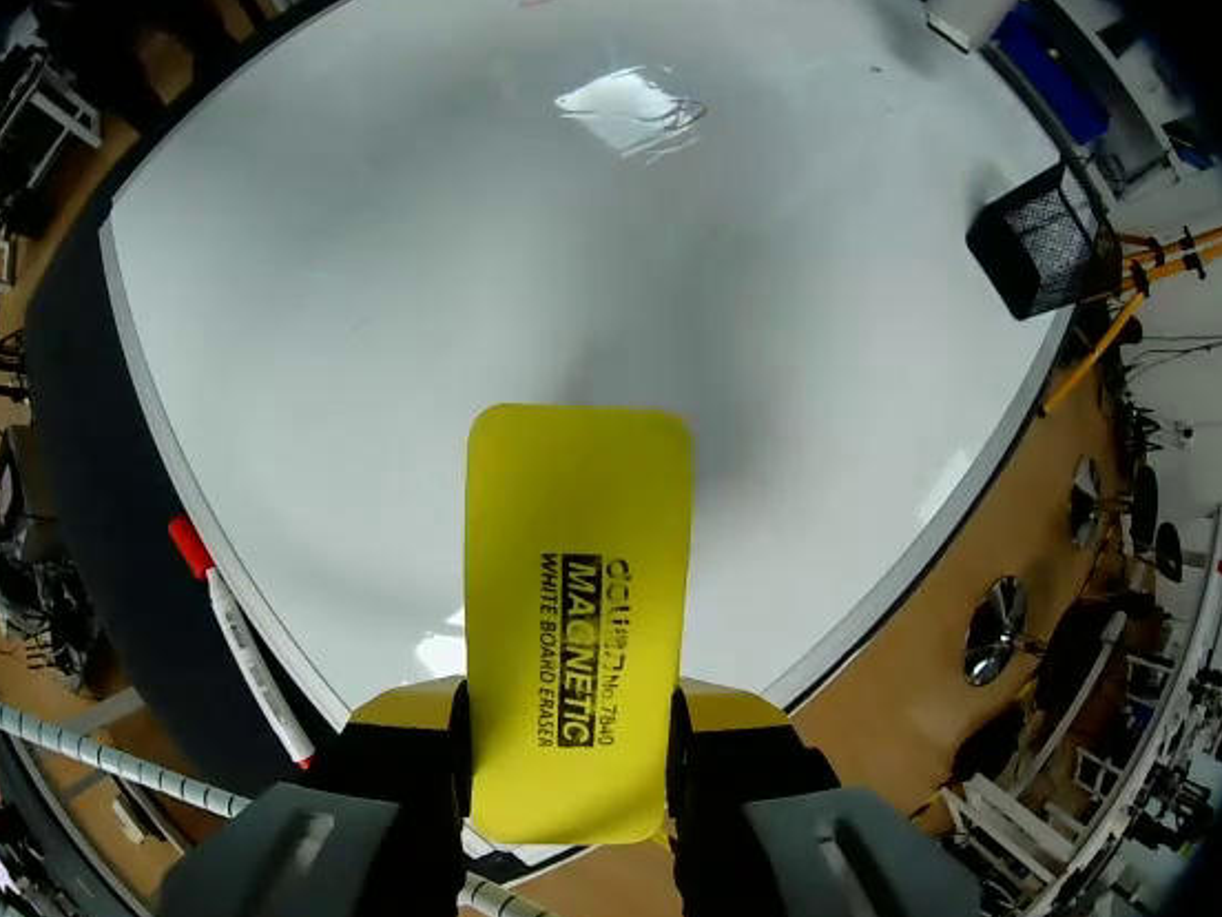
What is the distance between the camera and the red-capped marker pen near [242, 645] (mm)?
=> Estimated at 193 millimeters.
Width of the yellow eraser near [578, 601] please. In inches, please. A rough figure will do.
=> Around 2 inches across.
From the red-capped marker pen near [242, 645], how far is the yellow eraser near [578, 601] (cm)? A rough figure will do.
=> I get 21 centimeters.
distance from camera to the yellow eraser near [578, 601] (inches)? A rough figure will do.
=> 4 inches.
